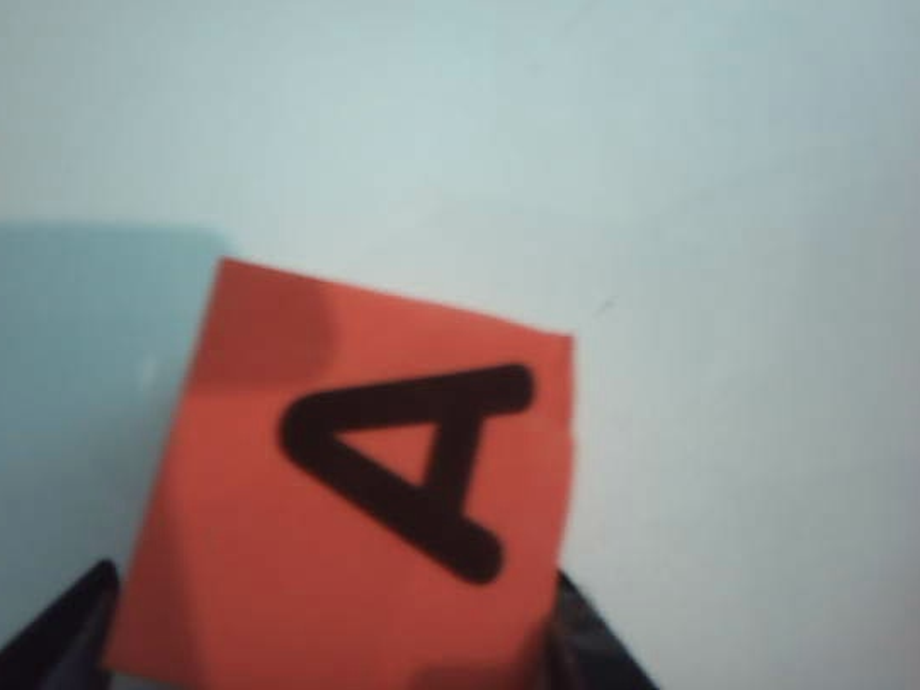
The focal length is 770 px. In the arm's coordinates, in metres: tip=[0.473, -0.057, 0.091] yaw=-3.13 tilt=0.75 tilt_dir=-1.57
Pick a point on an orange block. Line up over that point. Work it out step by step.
Orange block: at (351, 529)
Going straight down, the gripper lands at: (326, 593)
Error right in the image ≈ 0.003 m
Error up in the image ≈ 0.008 m
Image right, in the arm's axes = (cos(yaw), sin(yaw)) = (cos(-3.13), sin(-3.13)) = (-1.000, -0.012)
Image up, in the arm's axes = (-sin(yaw), cos(yaw)) = (0.012, -1.000)
Move = error right × image right + error up × image up = 0.003 × (-1.000, -0.012) + 0.008 × (0.012, -1.000) = (-0.003, -0.008) m
Goal = tip + move = (0.473, -0.057) + (-0.003, -0.008) = (0.470, -0.065) m
Distance to move = √((-0.003)² + (-0.008)²) = 0.009 m
Lined up before moving (within 0.02 m)? 0.009 < 0.02, so yes
